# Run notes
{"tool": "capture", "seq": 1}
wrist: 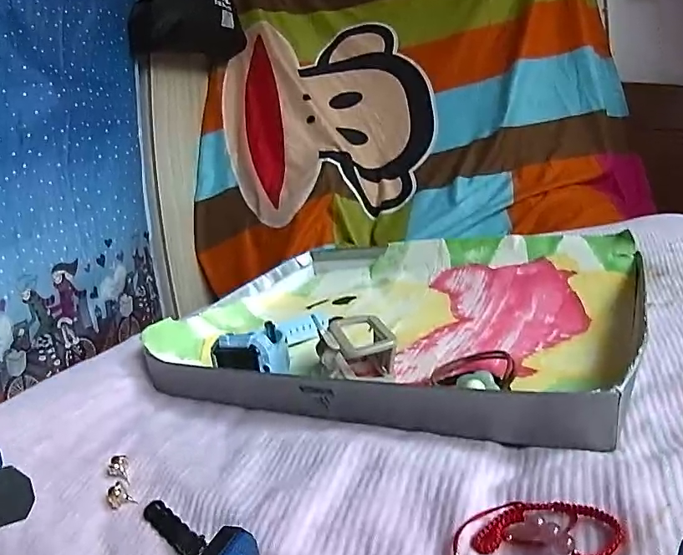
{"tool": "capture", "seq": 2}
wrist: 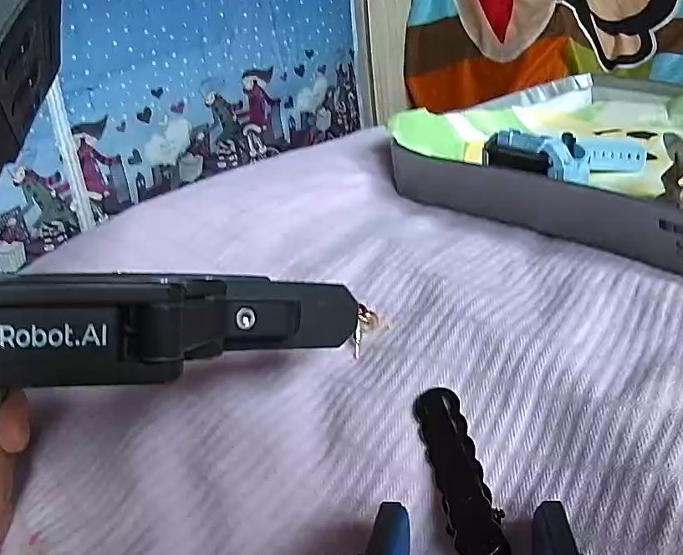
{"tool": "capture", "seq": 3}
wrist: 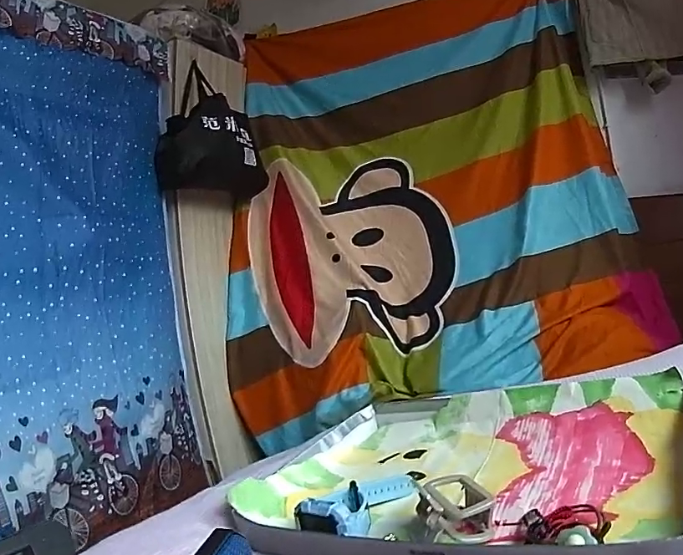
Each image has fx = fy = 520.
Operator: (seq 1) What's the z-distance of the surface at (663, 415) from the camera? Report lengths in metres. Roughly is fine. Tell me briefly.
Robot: I'd estimate 0.2 m.
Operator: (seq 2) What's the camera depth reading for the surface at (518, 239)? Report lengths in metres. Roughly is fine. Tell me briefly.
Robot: About 0.2 m.
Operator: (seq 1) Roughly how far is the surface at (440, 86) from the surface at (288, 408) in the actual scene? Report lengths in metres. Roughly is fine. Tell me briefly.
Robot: Roughly 1.4 m in a straight line.
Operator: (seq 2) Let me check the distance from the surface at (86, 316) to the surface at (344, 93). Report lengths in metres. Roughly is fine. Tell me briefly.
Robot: roughly 1.2 m
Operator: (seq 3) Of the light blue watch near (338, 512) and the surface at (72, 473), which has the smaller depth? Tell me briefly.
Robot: The nearer one is the light blue watch near (338, 512).
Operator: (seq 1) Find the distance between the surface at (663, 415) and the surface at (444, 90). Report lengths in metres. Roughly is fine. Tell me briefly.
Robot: About 1.4 m, straight-line.
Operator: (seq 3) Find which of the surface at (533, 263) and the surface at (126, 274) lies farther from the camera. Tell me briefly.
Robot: I'd go with the surface at (533, 263).
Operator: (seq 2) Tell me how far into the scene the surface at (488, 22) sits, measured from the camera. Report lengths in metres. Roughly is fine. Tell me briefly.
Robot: I'd estimate 1.2 m.
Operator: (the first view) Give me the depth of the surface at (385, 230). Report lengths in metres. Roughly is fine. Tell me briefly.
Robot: I'd estimate 1.4 m.
